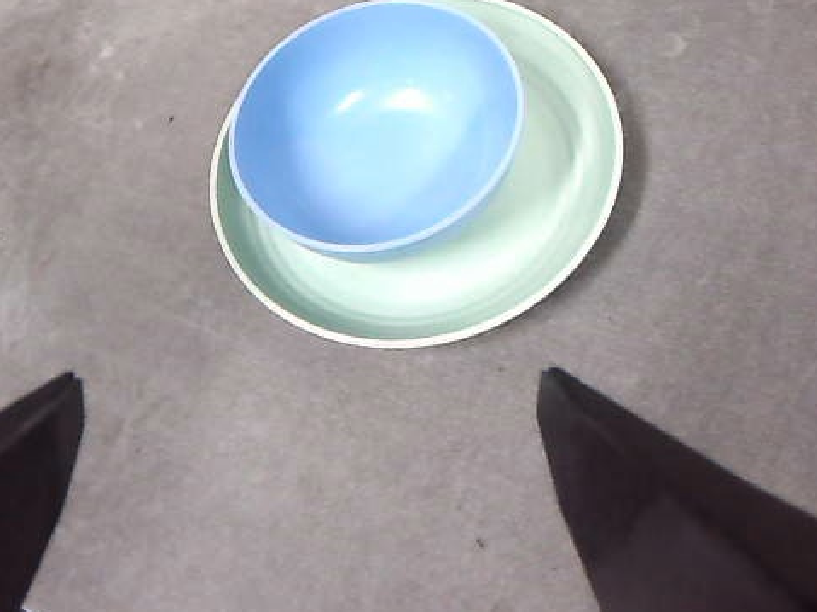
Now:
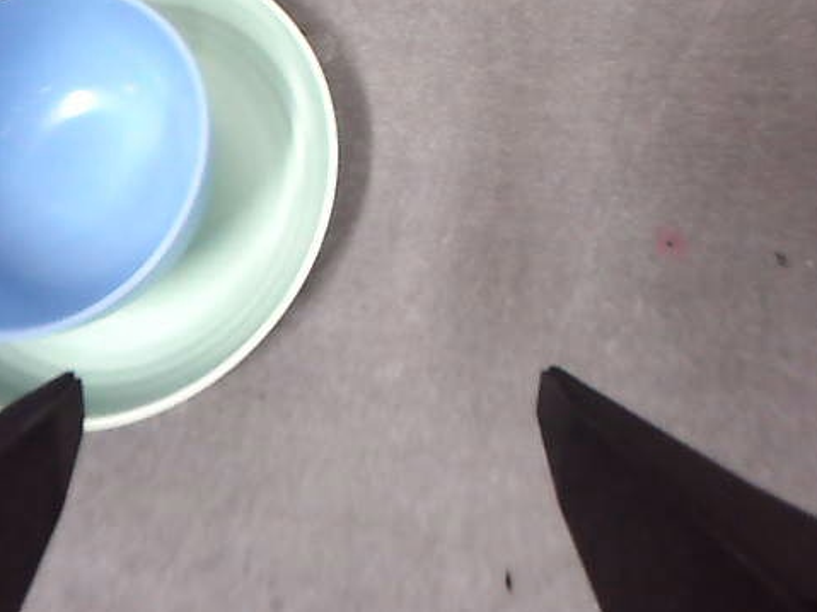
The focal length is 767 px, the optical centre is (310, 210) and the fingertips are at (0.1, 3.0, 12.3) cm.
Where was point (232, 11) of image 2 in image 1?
[542, 55]
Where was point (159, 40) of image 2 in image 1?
[493, 57]
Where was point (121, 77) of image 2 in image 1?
[447, 85]
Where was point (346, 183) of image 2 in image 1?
[614, 214]
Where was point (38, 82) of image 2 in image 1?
[377, 77]
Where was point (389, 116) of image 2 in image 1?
[666, 168]
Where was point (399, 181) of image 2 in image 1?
[665, 223]
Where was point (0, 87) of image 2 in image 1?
[347, 75]
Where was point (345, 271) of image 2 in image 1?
[597, 287]
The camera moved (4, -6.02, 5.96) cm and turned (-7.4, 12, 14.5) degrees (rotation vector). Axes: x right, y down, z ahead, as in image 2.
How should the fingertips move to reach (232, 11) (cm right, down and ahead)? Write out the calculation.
In image 1: (542, 55)
Lens distortion: small
With the camera's turn undone = (542, 55) rotated by (7.4, -12, -14.5) degrees = (324, -77)
Disparity in x = 324 - 232 = 92 px
Pixels from centre = 324 - 310 = 14 px
Depth = (focal length * move right - pixels from centre * move ahead) / disparity = (767 * 4 - 14 * 5.96) / 92 = (3068 - 83.44) / 92 = 2984.56 / 92 = 32.4 cm
Right of the camera = (x - centre x) * depth / focal length = (232 - 310) * 32.4 / 767 = -3.3 cm
Down from the camera = (y - centre y) * depth / focal length = (11 - 210) * 32.4 / 767 = -8.4 cm
From the fingertips = (right, down, depth) - fingertips = (-3.3, -8.4, 32.4) - (0.1, 3.0, 12.3) = (-3.4, -11.4, 20.1) cm
Is that point where the fingertips would close? no
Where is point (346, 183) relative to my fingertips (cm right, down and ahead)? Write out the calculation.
In image 1: (614, 214)
Lens distortion: small
With the camera's turn undone = (614, 214) rotated by (7.4, -12, -14.5) degrees = (424, 64)
Disparity in y = 64 - 183 = -119 px
Pixels from centre = 64 - 210 = -146 px
Depth = (focal length * move down - pixels from centre * move ahead) / disparity = (767 * (-6.02) - (-146) * 5.96) / (-119) = (-4617.34 - (-870.16)) / (-119) = -3747.18 / (-119) = 31.5 cm
Right of the camera = (x - centre x) * depth / focal length = (346 - 310) * 31.5 / 767 = 1.5 cm
Down from the camera = (y - centre y) * depth / focal length = (183 - 210) * 31.5 / 767 = -1.1 cm
From the fingertips = (right, down, depth) - fingertips = (1.5, -1.1, 31.5) - (0.1, 3.0, 12.3) = (1.4, -4.1, 19.2) cm
Is that point where the fingertips would close? no
